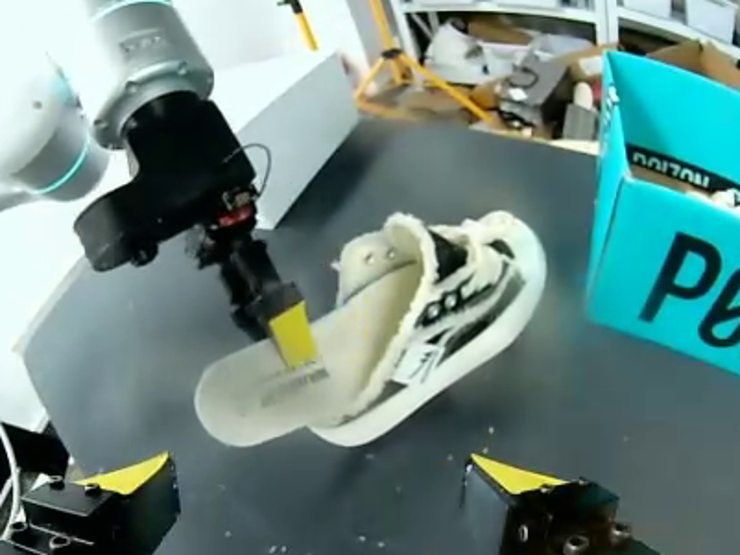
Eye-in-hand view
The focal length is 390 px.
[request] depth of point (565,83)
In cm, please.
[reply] 149.2 cm
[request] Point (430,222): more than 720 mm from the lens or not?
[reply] nope
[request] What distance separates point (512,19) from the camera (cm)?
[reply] 193.7 cm
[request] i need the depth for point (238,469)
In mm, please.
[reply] 298 mm
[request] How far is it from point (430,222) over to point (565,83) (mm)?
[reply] 1597 mm
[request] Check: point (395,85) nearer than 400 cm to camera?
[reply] yep
